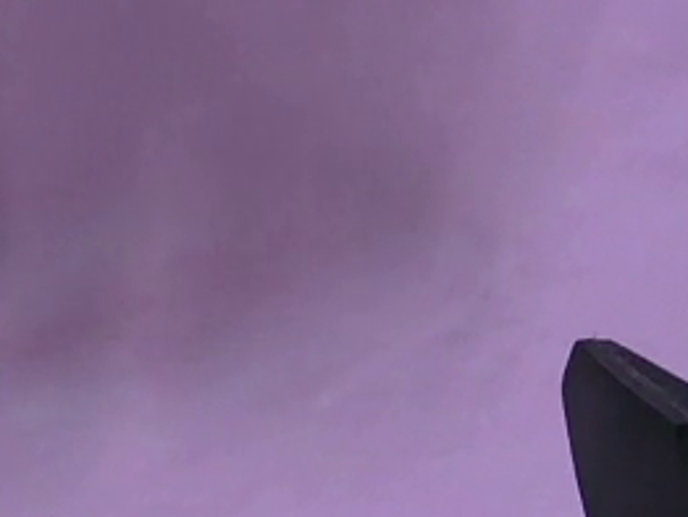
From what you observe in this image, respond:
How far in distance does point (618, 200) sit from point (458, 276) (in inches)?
1.28

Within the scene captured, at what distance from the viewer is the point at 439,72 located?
170 mm

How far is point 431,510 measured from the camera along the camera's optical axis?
20.2 centimetres

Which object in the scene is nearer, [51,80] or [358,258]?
[51,80]

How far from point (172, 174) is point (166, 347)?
0.031 meters

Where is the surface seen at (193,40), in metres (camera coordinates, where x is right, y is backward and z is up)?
(-0.023, -0.157, 0.033)

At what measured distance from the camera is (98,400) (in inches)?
6.87

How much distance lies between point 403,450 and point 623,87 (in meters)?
0.077

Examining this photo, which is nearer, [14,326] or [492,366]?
[14,326]

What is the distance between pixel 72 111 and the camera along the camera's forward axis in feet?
0.511

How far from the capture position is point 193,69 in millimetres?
159

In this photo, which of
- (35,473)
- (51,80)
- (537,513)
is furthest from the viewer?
(537,513)

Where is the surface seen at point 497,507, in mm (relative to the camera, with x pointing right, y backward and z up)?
(30, -206, -49)

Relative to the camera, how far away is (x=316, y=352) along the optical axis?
0.183 metres

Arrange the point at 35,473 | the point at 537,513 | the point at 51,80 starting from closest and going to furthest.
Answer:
the point at 51,80 < the point at 35,473 < the point at 537,513

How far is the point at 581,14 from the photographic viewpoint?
0.567 ft

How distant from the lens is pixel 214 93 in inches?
6.33

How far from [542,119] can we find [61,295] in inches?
3.39

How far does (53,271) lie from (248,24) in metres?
0.050

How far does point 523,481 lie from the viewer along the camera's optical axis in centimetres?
20.6

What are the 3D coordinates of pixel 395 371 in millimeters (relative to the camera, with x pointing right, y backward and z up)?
(9, -188, -20)

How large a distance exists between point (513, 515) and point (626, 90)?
8.7 cm

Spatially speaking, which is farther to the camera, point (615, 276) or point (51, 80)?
point (615, 276)
